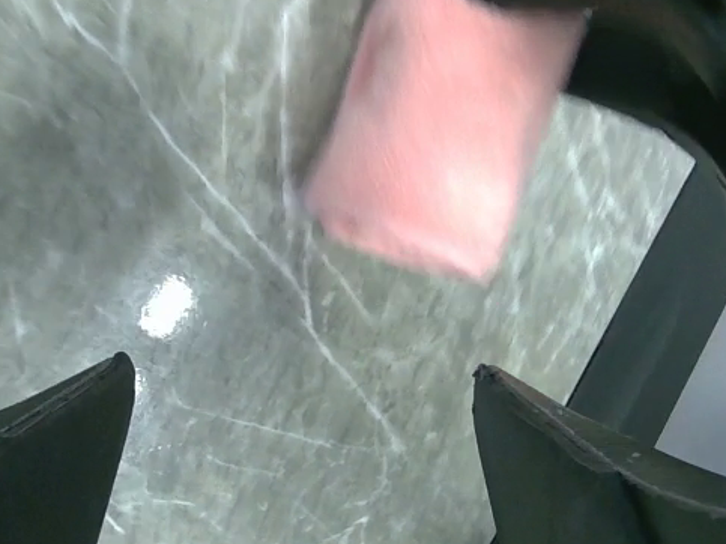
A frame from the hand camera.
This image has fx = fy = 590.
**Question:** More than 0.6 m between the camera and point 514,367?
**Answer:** no

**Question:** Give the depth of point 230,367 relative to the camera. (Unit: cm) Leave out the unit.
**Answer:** 28.0

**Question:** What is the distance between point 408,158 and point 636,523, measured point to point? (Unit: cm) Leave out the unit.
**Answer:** 17.6

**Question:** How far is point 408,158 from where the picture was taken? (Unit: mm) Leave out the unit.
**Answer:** 231

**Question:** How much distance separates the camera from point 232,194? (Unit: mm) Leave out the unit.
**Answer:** 267

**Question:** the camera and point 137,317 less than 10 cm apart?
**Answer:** no

